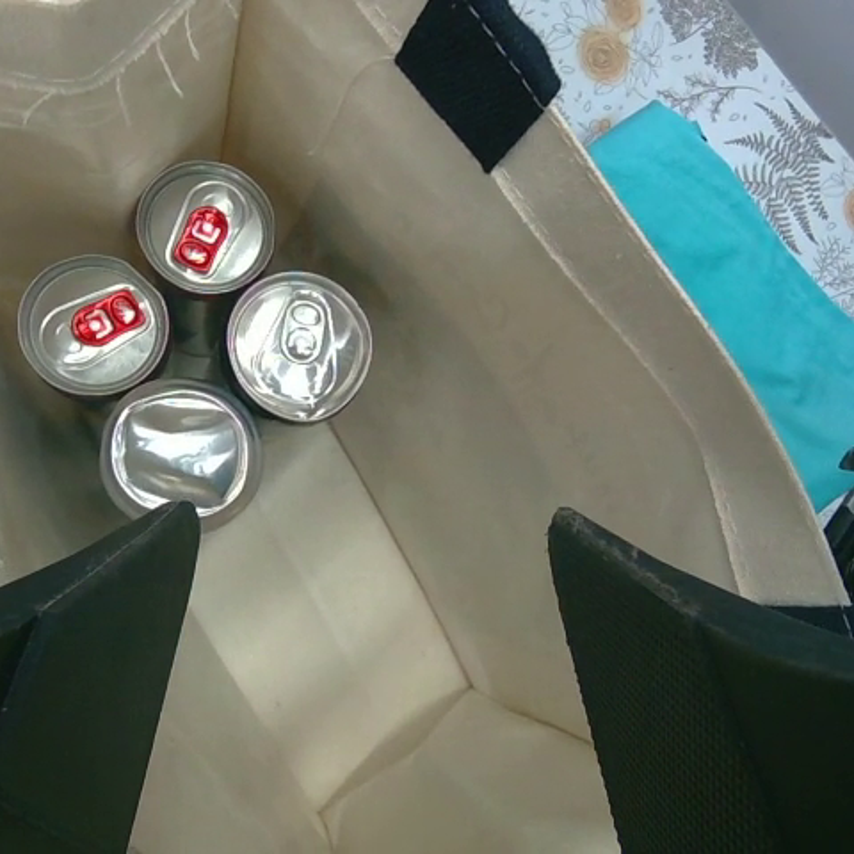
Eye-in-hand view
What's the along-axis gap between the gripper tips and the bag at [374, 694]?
~58 mm.

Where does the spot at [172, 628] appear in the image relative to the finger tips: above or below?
Below.

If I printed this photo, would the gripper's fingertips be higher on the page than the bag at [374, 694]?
Yes.

